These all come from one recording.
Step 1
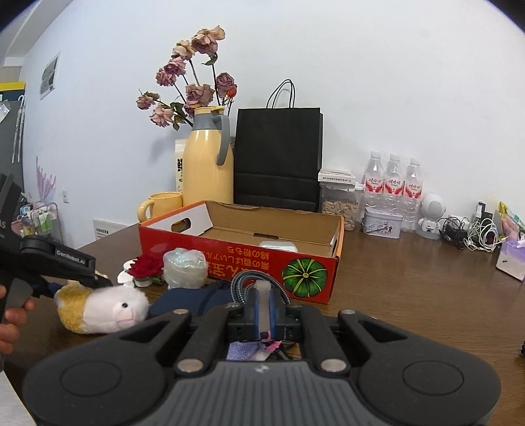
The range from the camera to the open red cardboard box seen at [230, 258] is 33.5 centimetres.
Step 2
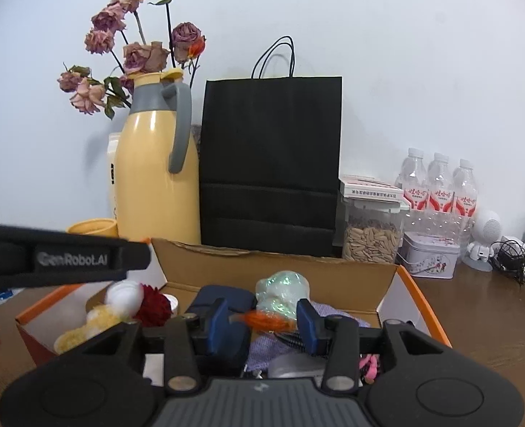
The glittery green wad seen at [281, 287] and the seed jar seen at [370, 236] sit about 24.2 centimetres from each other.
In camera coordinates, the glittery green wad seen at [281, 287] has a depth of 24.7 centimetres.
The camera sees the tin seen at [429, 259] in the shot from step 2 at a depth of 39.9 centimetres.
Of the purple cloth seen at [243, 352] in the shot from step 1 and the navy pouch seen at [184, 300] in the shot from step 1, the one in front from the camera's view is the purple cloth.
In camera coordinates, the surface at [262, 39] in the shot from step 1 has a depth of 63.9 centimetres.
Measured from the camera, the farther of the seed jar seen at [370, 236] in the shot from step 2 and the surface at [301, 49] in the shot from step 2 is the surface at [301, 49] in the shot from step 2.
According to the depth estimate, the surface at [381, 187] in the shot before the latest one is 64.1 centimetres from the camera.
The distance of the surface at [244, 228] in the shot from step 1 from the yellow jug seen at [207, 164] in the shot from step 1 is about 18.5 centimetres.
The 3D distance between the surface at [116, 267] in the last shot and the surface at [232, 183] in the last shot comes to 39.0 centimetres.
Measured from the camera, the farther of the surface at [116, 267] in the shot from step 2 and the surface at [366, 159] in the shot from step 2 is the surface at [366, 159] in the shot from step 2.
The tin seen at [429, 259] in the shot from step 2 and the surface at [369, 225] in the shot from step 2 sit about 12.9 centimetres from each other.
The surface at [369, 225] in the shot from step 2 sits 42.3 centimetres from the camera.
